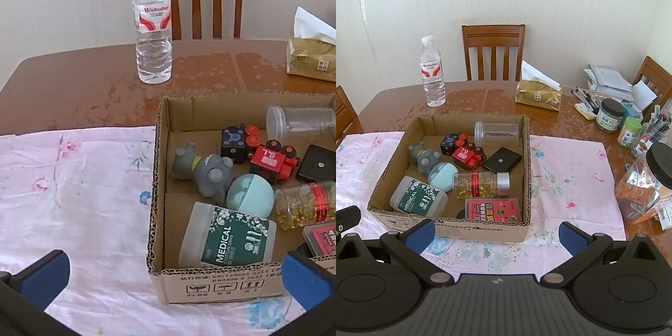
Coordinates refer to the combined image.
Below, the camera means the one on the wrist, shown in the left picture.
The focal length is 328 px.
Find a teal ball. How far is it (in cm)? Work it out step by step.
Position in the image: (250, 193)
Endpoints: (229, 187), (274, 201)
Size in pixels = sqrt((274 - 229)^2 + (201 - 187)^2) = 47 px
Physical size: about 5.0 cm
Distance = focal length * physical size / size in pixels = 328 * 5.0 / 47 = 34.9 cm
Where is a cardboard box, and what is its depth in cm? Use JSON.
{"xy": [215, 283], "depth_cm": 26.1}
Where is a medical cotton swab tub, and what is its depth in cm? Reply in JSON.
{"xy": [228, 241], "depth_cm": 28.6}
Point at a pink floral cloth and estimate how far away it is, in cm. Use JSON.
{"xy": [48, 189], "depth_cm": 40.4}
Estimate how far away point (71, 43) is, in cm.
128.1
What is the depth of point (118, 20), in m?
1.22
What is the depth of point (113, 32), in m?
1.26
